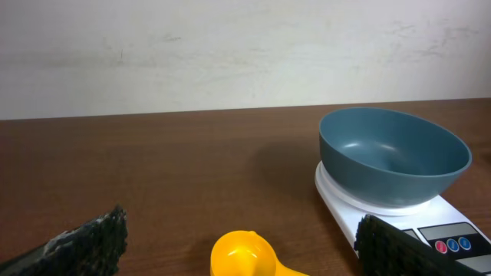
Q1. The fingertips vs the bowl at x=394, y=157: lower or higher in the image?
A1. The fingertips are lower in the image.

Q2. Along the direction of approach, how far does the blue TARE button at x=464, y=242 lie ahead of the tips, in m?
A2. 0.124 m forward.

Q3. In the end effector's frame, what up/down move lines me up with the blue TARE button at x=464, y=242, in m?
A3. The up/down offset of the blue TARE button at x=464, y=242 from the tool axis, in the tool frame, is 0.151 m down.

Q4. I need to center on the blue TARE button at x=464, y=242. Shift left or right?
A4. Right, no doubt.

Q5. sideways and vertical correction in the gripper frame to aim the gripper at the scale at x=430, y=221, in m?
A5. The alignment correction needed for the scale at x=430, y=221 in the end effector's frame is 0.220 m right and 0.146 m down.

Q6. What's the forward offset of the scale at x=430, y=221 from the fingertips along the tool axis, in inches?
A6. 5.9 in from the fingertips.

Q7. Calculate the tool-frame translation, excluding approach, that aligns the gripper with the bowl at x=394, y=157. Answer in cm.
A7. The in-plane displacement from the gripper axis to the bowl at x=394, y=157 amounts to 22.2 cm right and 11.6 cm down.

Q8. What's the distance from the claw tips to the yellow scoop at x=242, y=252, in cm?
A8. Roughly 17.8 cm.

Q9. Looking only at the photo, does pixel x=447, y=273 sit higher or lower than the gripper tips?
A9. Pixel x=447, y=273 is lower in the photo.

